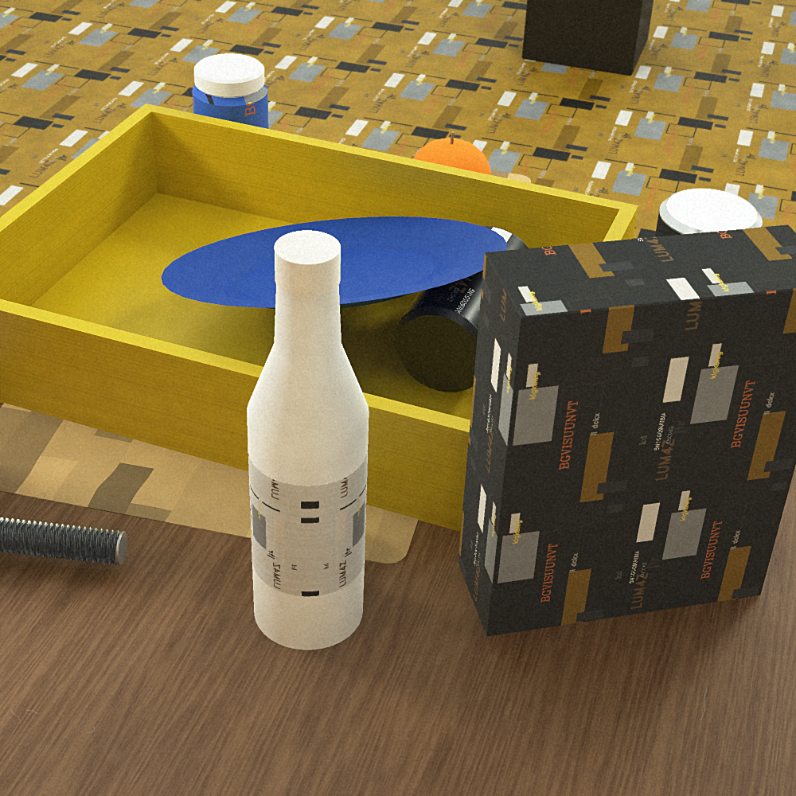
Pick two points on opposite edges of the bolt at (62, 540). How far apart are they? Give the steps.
Actual size ≈ 1.8 cm
Edge pixels: (60, 559), (64, 526)
Size in pixels = √((64 - 60)² + (559 - 526)²) = 33 px
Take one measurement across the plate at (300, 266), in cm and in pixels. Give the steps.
Actual size ≈ 22.8 cm
Edge pixels: (162, 280), (506, 247)
Size in pixels = √((506 - 162)² + (280 - 247)²) = 346 px
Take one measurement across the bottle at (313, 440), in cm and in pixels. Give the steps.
Actual size ≈ 5.8 cm
Edge pixels: (247, 440), (367, 440)
Size in pixels = 367 - 247 = 120 px
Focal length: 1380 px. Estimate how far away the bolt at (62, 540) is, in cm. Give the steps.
Depth = focal length · actual size / size in pixels = 1380 · 1.8 / 33 = 75.3 cm
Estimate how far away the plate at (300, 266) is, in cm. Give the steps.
Depth = focal length · actual size / size in pixels = 1380 · 22.8 / 346 = 90.9 cm
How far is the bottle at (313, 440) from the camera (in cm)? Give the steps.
Depth = focal length · actual size / size in pixels = 1380 · 5.8 / 120 = 66.7 cm
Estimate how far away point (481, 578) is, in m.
0.746
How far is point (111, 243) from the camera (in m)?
1.064
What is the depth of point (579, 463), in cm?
68.9
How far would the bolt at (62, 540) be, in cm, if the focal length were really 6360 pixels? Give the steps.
Depth = focal length · actual size / size in pixels = 6360 · 1.8 / 33 = 346.9 cm
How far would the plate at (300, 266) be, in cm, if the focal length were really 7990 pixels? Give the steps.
Depth = focal length · actual size / size in pixels = 7990 · 22.8 / 346 = 526.5 cm
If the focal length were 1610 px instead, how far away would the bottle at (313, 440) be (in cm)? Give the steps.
Depth = focal length · actual size / size in pixels = 1610 · 5.8 / 120 = 77.8 cm
